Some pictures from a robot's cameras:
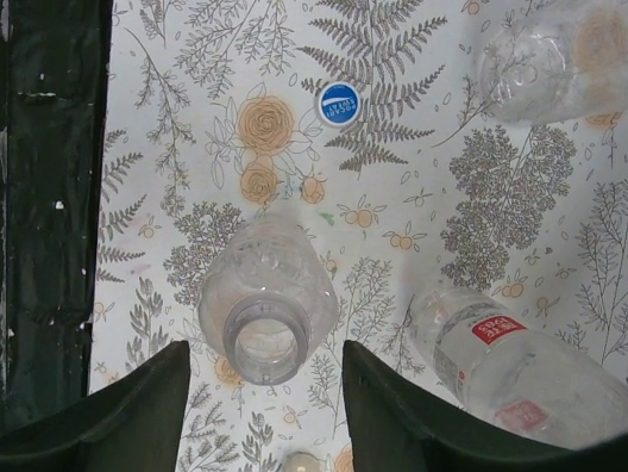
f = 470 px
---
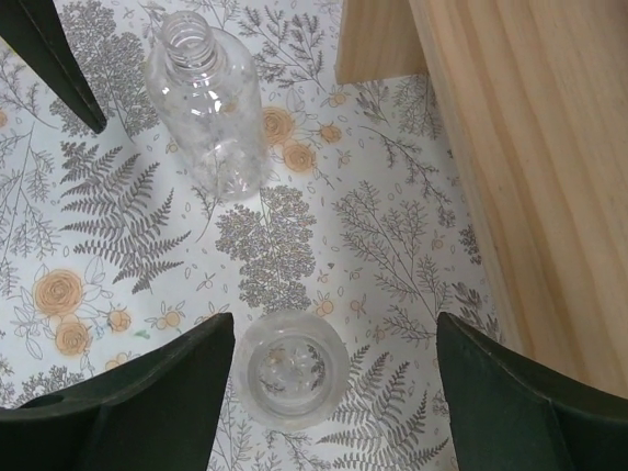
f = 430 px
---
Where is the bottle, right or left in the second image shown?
Left.
